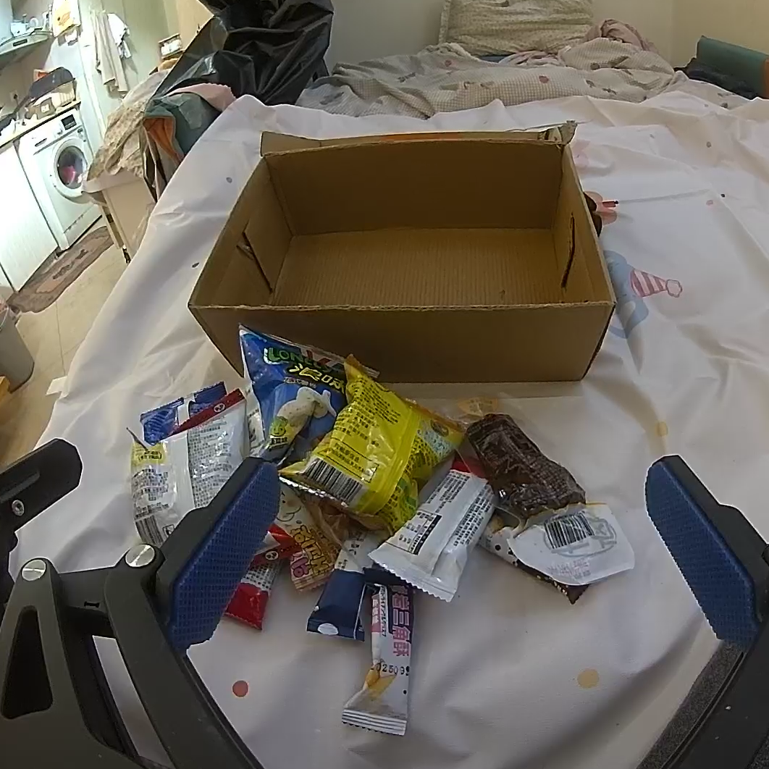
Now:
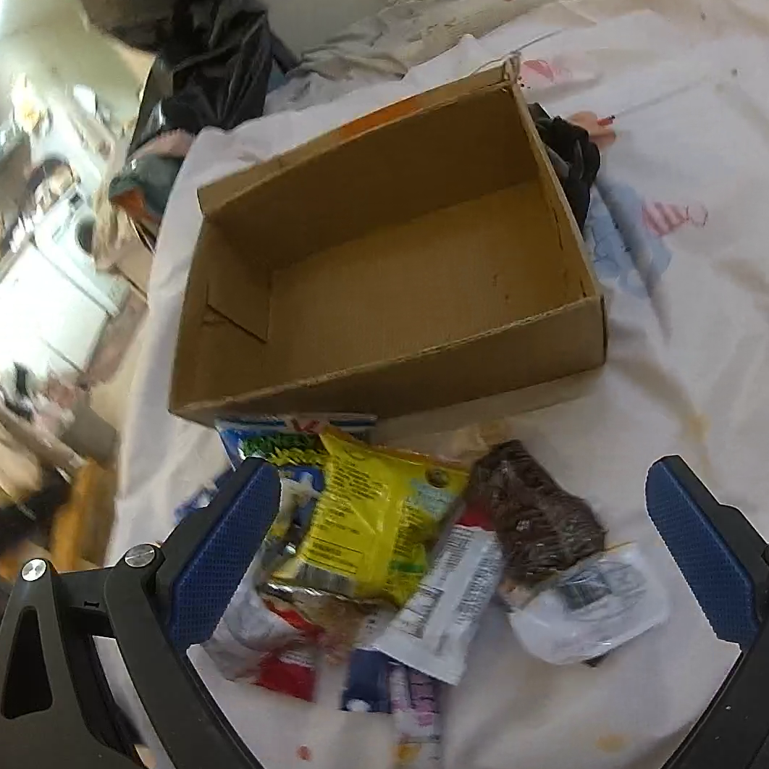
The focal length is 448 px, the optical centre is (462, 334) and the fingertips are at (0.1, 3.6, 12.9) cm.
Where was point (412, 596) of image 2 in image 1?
[410, 518]
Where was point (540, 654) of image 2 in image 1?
[533, 572]
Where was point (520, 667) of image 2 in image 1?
[501, 600]
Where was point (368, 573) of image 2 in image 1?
[378, 484]
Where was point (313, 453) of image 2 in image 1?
[331, 379]
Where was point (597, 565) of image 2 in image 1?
[579, 512]
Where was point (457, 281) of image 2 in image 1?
[468, 287]
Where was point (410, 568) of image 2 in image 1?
[407, 497]
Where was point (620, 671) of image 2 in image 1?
[596, 610]
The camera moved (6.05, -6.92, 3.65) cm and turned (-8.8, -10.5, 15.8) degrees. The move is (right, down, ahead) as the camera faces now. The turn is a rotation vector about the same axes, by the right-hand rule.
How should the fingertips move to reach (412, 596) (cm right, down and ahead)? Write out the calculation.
Match in image 1: (410, 518)
Lens distortion: too large to triangulate
Depth ≈ 19.5 cm
Right of the camera ≈ -2.5 cm
Down from the camera ≈ 13.1 cm
Offset = (right, down, depth) - fingertips = (-2.5, 13.1, 19.5) - (0.1, 3.6, 12.9) = (-2.6, 9.5, 6.6) cm
Between the fingers? no
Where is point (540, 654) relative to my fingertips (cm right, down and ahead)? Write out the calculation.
Match in image 1: (533, 572)
Lens distortion: too large to triangulate
Depth ≈ 14.9 cm
Right of the camera ≈ 3.2 cm
Down from the camera ≈ 13.4 cm
Offset = (right, down, depth) - fingertips = (3.2, 13.4, 14.9) - (0.1, 3.6, 12.9) = (3.1, 9.8, 2.0) cm
Between the fingers? no
